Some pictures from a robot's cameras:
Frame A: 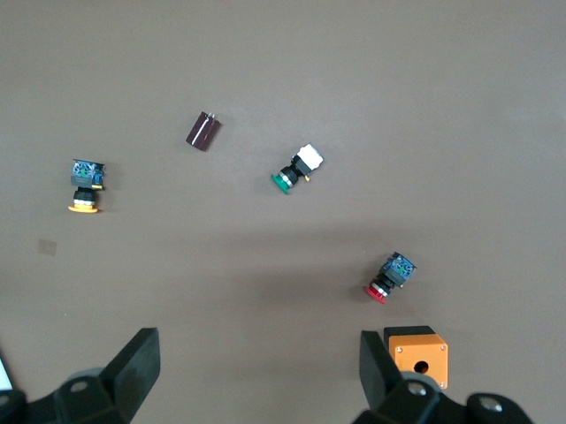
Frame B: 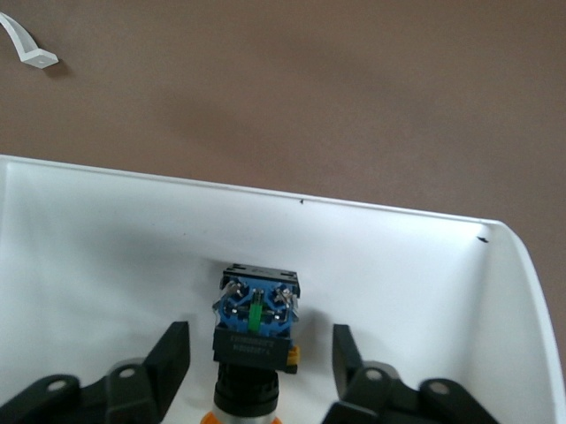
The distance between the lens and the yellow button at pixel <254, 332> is 142 mm.
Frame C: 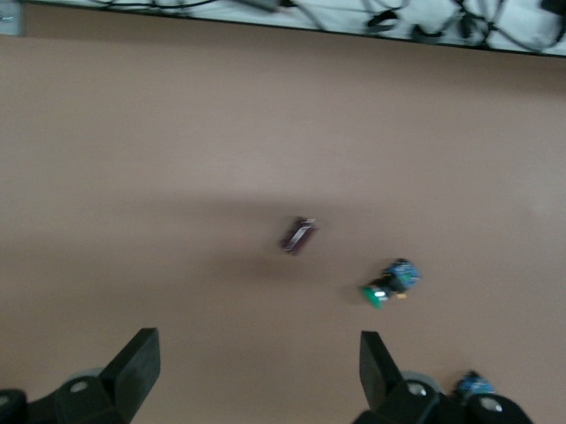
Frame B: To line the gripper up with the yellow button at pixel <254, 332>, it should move 2 mm left and 12 mm up.
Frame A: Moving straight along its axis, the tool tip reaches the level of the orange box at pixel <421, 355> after 313 mm.
